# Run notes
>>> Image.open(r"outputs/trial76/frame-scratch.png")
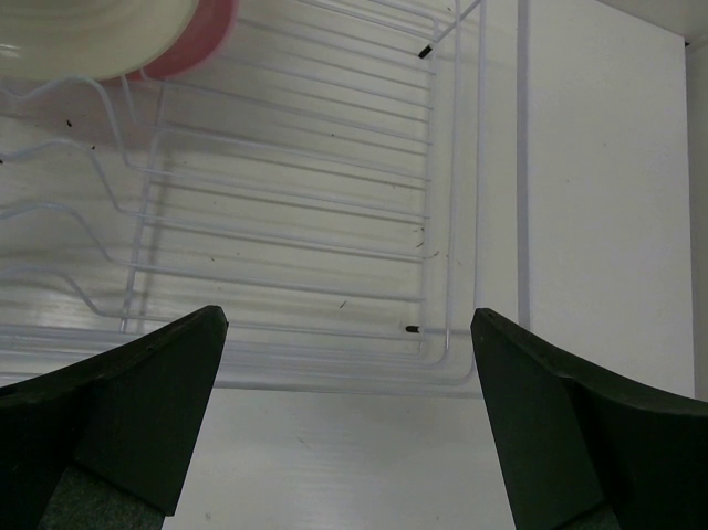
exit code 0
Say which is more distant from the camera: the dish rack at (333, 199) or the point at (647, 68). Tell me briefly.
I'd go with the point at (647, 68).

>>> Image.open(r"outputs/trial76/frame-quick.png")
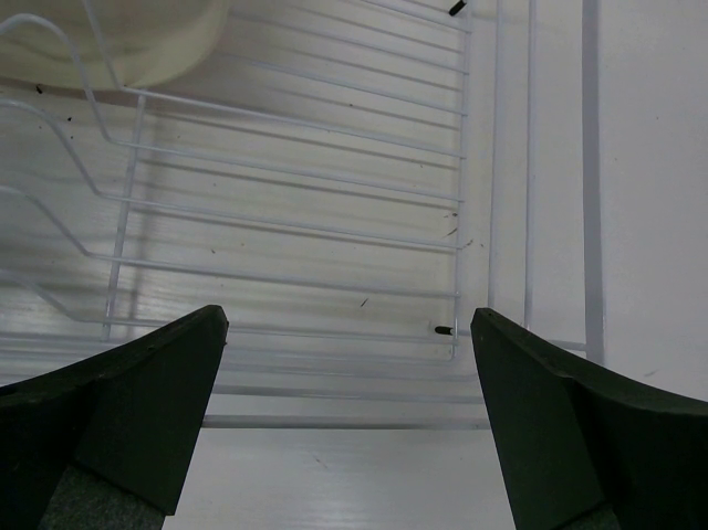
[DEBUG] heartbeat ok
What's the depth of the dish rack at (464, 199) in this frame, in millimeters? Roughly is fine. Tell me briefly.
Looks like 300mm.

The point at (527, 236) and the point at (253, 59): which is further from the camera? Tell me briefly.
The point at (527, 236) is more distant.

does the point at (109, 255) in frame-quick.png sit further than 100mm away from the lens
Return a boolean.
true

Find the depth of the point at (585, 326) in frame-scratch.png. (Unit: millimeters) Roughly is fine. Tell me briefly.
Around 384mm.

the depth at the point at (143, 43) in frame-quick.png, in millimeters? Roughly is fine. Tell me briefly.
Close to 234mm.

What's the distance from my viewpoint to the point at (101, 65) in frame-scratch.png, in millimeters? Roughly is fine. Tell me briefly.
221mm.

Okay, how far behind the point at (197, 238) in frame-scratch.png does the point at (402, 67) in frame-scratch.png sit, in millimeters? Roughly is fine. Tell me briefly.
Approximately 70mm.

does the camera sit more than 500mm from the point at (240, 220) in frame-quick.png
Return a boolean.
false

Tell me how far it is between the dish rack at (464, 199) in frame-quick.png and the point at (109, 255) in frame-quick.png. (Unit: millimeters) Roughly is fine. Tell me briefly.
The distance is about 218mm.

